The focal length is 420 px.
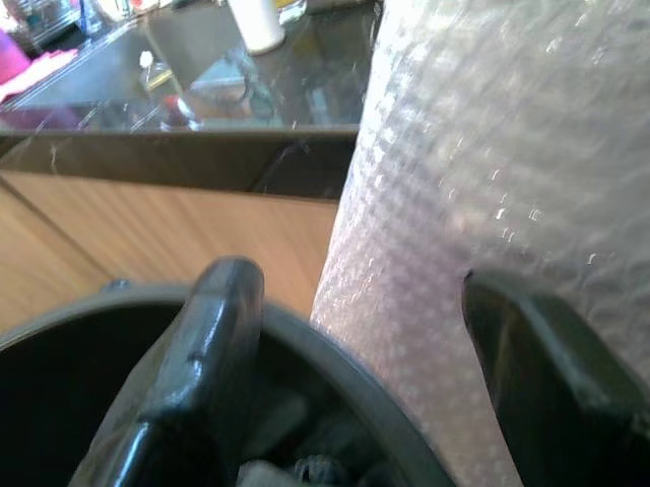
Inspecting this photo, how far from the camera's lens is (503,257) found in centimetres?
10.9

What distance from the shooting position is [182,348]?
0.210 ft

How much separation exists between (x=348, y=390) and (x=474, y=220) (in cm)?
5.9

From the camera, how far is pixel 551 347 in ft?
0.215

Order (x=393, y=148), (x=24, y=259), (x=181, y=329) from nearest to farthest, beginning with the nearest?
(x=181, y=329)
(x=393, y=148)
(x=24, y=259)

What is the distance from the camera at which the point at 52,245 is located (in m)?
1.015

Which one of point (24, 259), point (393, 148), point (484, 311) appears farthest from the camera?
point (24, 259)

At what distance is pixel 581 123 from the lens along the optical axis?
8.7 centimetres

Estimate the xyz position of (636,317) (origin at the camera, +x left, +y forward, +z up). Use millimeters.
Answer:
(-72, 96, -17)

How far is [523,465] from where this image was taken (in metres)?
0.078

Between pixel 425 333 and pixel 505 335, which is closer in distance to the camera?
pixel 505 335

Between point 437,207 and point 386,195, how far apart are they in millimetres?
25

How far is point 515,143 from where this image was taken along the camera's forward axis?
3.85 inches

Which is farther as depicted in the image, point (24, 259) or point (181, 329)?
point (24, 259)

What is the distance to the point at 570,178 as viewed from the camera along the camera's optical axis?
0.307 feet

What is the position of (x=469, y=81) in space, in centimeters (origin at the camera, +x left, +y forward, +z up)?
(-3.4, 9.9, 3.9)

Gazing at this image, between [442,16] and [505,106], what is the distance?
2.7 cm

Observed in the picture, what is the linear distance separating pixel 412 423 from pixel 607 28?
3.73 inches

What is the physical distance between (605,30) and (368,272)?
4.52 inches

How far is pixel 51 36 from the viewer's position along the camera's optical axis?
3.286 feet

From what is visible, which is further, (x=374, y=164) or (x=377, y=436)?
(x=374, y=164)

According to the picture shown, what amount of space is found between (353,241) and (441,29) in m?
0.095

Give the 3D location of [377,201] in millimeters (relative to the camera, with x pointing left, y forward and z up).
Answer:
(-18, 154, 15)
